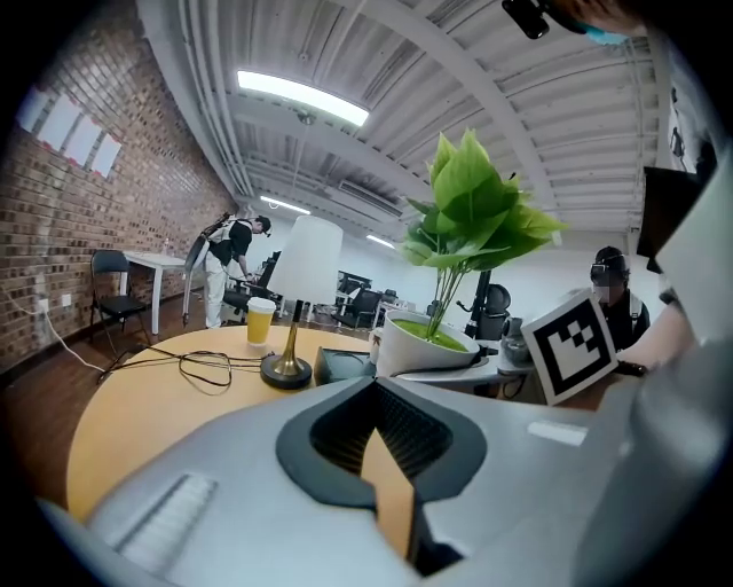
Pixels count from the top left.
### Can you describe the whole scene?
A fisheye camera looks over a grey gripper toward a light wooden table holding a white-shaded lamp, a yellow cup with a white lid, a black cable and a leafy green plant in a white pot. Behind it is a large room with a brick wall on the left, a white ceiling with bright strip lights, and several chairs. One person leans over on the left, and another in a dark cap is on the right near a black-and-white square marker.

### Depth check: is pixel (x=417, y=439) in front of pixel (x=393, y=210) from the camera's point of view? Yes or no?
Yes

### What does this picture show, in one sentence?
A wide-angle view from a gripper facing a round wooden table with a lamp, a yellow cup and a potted plant, in a room with a brick wall and people in the background.

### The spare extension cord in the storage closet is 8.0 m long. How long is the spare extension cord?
8.0 m

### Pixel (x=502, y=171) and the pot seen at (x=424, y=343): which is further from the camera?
pixel (x=502, y=171)

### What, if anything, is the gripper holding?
Nothing that can be clearly seen

